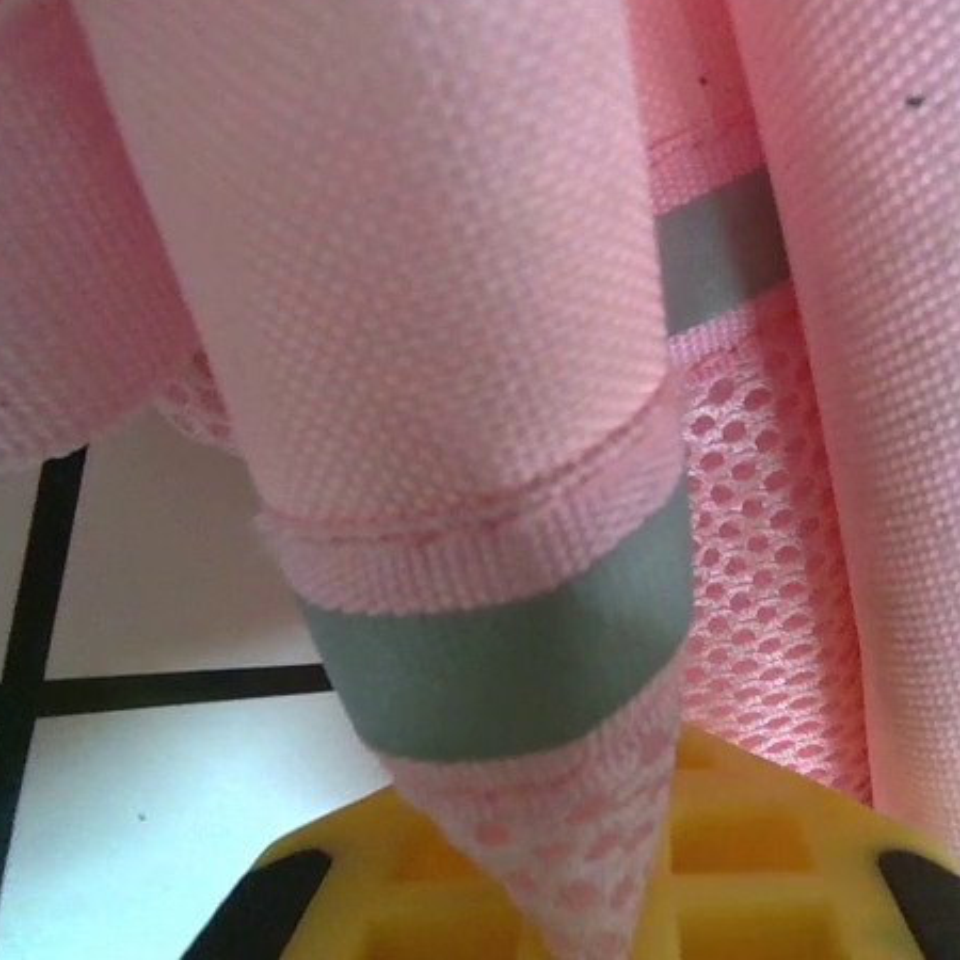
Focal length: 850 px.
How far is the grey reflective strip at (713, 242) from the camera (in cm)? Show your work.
True span ≈ 1.0 cm
Opposite edges: (694, 203), (743, 302)
Span in pixels = √((743 − 694)² + (302 − 203)²) = 110 px
Distance from the camera = focal length × true span / span in pixels = 850 × 1.0 / 110 = 7.7 cm
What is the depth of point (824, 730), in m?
0.097
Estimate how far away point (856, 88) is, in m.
0.064
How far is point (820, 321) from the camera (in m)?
0.076
